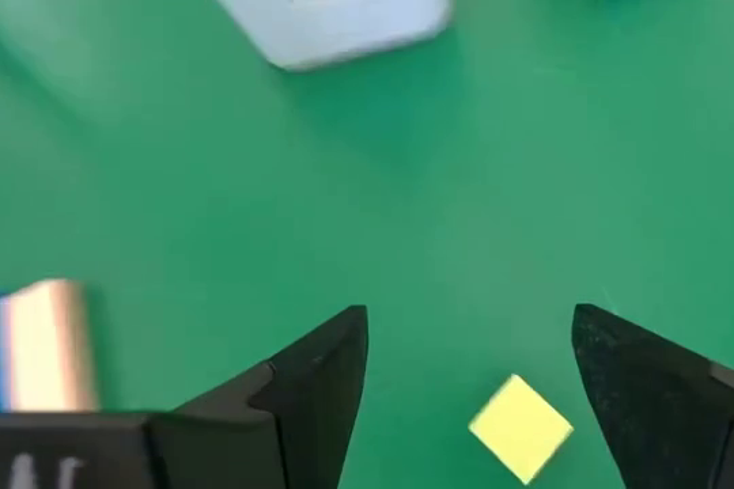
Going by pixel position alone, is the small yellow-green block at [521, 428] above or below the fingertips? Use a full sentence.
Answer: The small yellow-green block at [521, 428] appears below the fingertips in the 2D image.
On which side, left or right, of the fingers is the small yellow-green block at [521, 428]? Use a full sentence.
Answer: With respect to the fingers, the small yellow-green block at [521, 428] is located on the right.
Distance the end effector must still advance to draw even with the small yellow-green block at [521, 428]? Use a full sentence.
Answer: The gripper's remaining advance to be level with the small yellow-green block at [521, 428] is 0.041 m.
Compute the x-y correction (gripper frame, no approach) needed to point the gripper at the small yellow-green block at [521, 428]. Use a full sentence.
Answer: The in-plane displacement from the gripper axis to the small yellow-green block at [521, 428] amounts to 0.027 m to the right and 0.072 m down.
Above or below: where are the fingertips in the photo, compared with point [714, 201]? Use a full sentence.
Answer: The fingertips appear below point [714, 201] in the photo.
